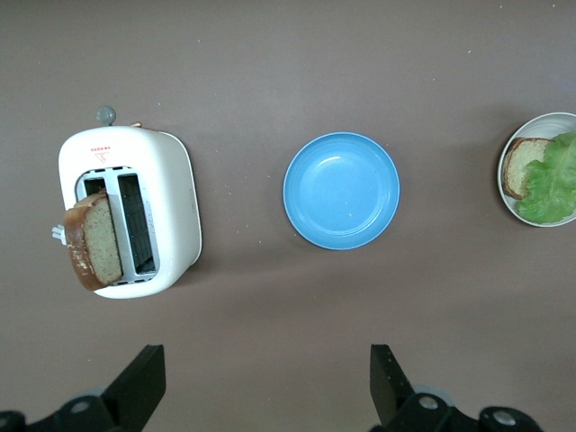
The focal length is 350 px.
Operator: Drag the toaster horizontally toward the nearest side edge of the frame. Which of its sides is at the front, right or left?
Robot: left
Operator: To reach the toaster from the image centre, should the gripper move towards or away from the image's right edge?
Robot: away from
